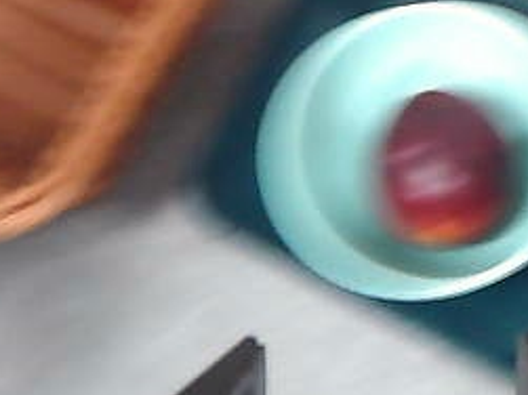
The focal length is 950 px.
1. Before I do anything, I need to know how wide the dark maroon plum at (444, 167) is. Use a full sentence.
The span of the dark maroon plum at (444, 167) from edge to edge is 4.8 cm.
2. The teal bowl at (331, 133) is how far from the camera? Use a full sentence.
Looking through the camera, the teal bowl at (331, 133) is about 39.0 cm away.
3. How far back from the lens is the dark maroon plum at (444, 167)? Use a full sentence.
The dark maroon plum at (444, 167) appears at a camera distance of 35.1 cm.
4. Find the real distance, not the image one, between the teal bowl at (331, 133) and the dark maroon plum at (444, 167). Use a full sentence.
The straight-line distance between the teal bowl at (331, 133) and the dark maroon plum at (444, 167) is 6.1 cm.
